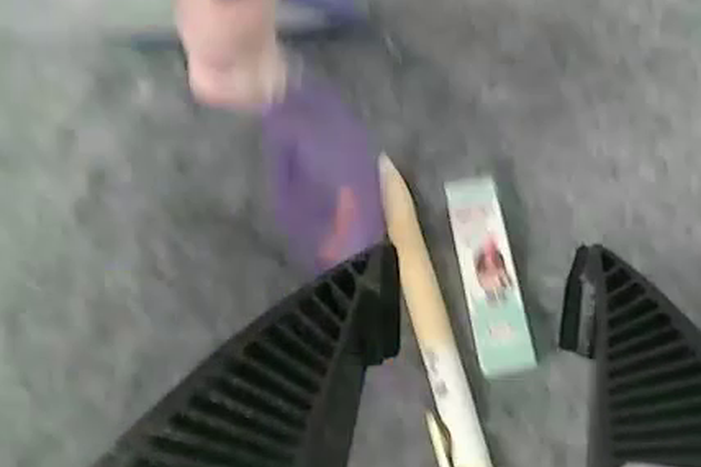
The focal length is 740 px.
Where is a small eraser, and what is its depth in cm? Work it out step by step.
Pixel: (498, 318)
Opposite edges: (466, 179), (510, 372)
Size in pixels = sqrt((510 - 466)^2 + (372 - 179)^2) = 198 px
Physical size: about 6.0 cm
Depth = focal length * physical size / size in pixels = 740 * 6.0 / 198 = 22.4 cm
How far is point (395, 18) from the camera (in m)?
0.284
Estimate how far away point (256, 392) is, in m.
0.092
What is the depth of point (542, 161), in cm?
25.4
